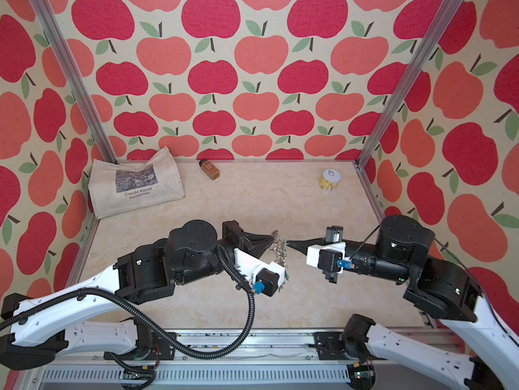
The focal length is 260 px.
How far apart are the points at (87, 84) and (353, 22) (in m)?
0.958
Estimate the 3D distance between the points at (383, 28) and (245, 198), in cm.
75.5
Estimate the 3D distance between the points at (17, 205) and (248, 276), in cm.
65.0
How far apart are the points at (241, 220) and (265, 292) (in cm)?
62.6
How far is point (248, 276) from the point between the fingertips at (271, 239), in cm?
13.0
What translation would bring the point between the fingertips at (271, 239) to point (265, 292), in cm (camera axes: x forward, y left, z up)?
-12.8, 3.3, -5.8
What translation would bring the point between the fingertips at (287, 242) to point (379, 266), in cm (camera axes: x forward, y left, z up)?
-9.6, -13.3, -1.9
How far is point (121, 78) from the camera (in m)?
0.973
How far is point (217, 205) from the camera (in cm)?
107.7
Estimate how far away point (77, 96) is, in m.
0.992
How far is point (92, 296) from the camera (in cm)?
40.2
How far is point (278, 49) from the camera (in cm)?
90.9
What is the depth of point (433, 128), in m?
0.846
